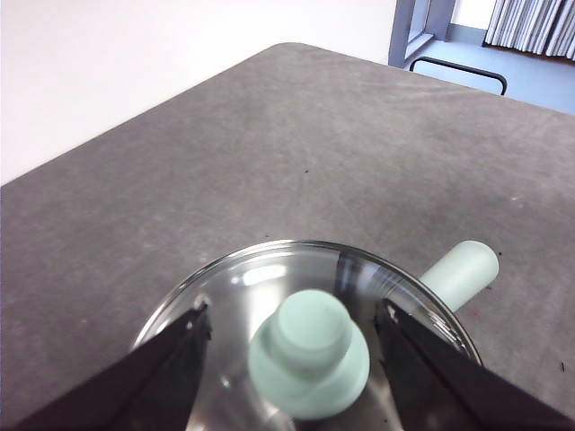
(1) How far to the side of the end effector does the lid near <308, 353> lie? (in mm) Digits only. Count right as positive.
Solution: +4
